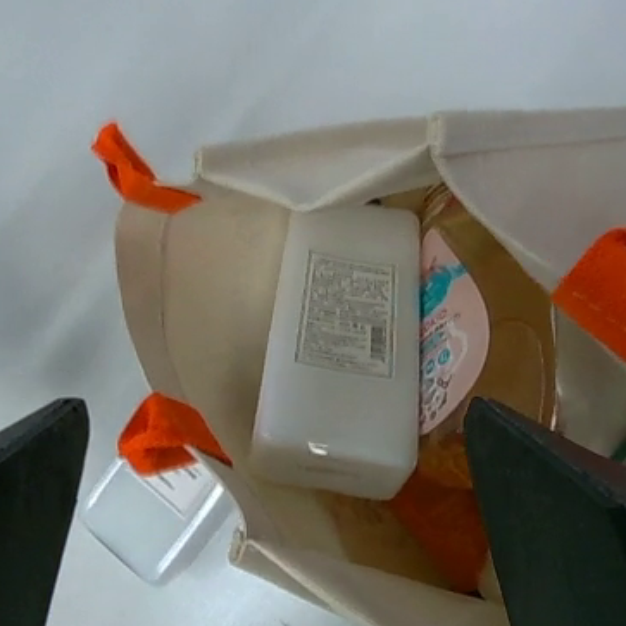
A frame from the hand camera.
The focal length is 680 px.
Q: In this picture, the cream bottle at 326,352 is left of the gripper or right?
A: Right.
Q: How far is the peach tube at 456,337 from the end of the gripper fingers?
A: 17.9 cm.
Q: I need the distance from the fingertips to the soft canvas bag at 180,273.
A: 20.4 cm.
Q: How far ahead, along the approach direction, is the cream bottle at 326,352 from the gripper fingers?
A: 10.8 cm.
